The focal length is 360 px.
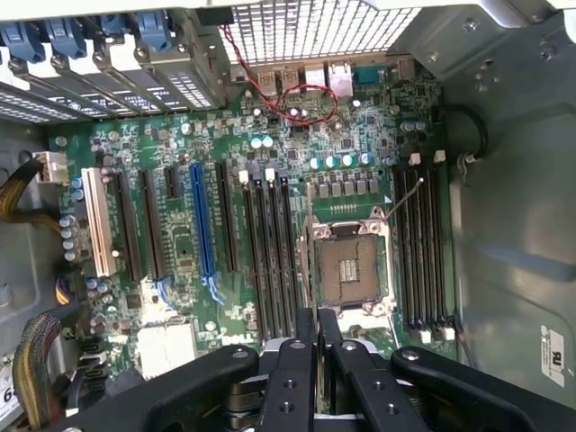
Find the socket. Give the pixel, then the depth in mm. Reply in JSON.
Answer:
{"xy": [350, 271], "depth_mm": 301}

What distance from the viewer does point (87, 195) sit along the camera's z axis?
274 millimetres

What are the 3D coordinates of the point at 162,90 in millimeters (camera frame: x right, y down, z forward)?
(-79, -82, 222)

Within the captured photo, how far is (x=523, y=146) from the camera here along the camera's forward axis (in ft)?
0.662

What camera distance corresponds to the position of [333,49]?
0.782ft

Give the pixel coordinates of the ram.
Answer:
(310, 244)

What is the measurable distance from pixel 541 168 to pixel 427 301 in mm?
153

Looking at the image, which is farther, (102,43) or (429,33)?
(429,33)

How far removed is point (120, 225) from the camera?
0.289m

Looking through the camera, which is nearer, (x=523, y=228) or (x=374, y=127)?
(x=523, y=228)

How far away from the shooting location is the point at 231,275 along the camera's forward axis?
300mm

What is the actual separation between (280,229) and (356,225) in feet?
0.211

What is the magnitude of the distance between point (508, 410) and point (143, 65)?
199mm

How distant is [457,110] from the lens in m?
0.268

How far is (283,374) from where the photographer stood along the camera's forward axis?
0.090 meters

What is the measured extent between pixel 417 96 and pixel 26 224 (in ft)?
1.055

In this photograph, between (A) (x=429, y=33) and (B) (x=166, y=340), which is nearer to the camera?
(A) (x=429, y=33)

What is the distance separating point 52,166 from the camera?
26.5 cm

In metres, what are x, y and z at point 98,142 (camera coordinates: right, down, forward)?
(-0.153, -0.063, 0.285)
